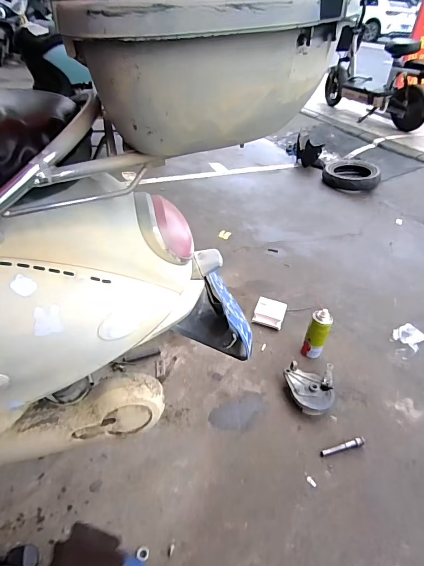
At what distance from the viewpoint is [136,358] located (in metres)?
1.129

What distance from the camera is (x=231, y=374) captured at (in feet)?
3.680

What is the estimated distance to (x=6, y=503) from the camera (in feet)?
2.562

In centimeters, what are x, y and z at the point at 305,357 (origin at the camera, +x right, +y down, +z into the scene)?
(31.2, 24.9, 122.3)

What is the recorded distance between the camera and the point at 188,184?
7.432ft

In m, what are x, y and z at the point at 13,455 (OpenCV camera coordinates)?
(-0.320, 0.277, 0.590)

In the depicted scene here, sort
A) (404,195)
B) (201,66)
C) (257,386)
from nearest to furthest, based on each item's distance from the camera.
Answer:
(201,66), (257,386), (404,195)

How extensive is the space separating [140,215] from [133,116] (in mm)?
191

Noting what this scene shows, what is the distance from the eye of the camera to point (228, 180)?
232.8 centimetres

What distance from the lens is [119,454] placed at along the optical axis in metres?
0.894

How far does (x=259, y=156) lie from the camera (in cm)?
252.1

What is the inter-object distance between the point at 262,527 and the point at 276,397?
34.6 centimetres

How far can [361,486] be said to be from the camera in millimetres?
891

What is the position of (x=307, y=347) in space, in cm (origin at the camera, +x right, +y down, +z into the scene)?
(30.9, 20.8, 118.9)

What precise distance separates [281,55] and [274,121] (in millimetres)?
67

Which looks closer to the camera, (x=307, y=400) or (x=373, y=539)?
(x=373, y=539)

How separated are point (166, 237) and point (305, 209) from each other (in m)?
1.693

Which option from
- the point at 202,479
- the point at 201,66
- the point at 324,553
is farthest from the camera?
the point at 202,479

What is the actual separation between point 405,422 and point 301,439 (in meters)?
0.317

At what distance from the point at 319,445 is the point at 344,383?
0.243 m

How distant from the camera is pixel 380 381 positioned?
1148mm

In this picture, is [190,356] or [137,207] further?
[190,356]
